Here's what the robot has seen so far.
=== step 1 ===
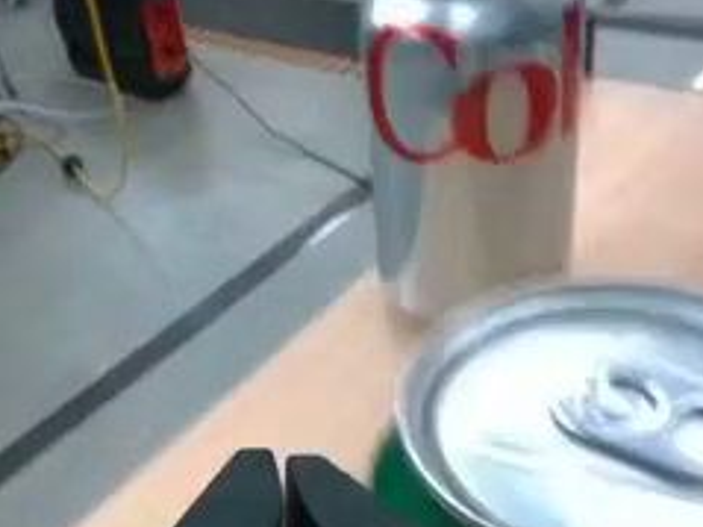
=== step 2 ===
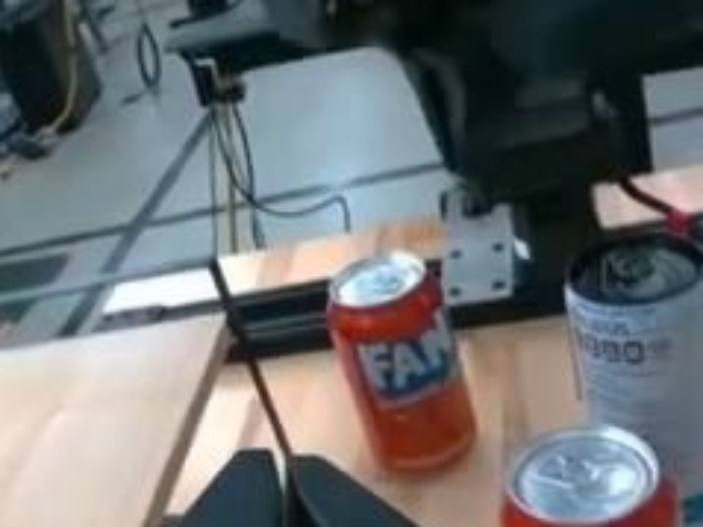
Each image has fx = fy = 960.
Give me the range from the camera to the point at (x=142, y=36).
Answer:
approximately 503 centimeters
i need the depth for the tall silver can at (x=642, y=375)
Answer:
approximately 41 centimeters
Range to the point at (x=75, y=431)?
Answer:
approximately 44 centimeters
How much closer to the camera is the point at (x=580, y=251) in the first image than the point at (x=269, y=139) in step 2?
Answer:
318 centimeters
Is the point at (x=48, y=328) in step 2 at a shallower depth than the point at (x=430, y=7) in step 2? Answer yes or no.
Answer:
no
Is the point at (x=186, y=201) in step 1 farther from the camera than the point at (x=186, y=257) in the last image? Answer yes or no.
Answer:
no
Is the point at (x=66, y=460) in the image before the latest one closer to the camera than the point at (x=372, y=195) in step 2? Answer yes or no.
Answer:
yes
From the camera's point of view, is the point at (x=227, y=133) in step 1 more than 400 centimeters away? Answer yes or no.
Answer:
no
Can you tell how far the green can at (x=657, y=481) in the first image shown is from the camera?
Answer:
approximately 12 centimeters
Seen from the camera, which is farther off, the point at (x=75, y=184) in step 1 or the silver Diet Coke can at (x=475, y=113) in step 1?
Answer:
the point at (x=75, y=184) in step 1
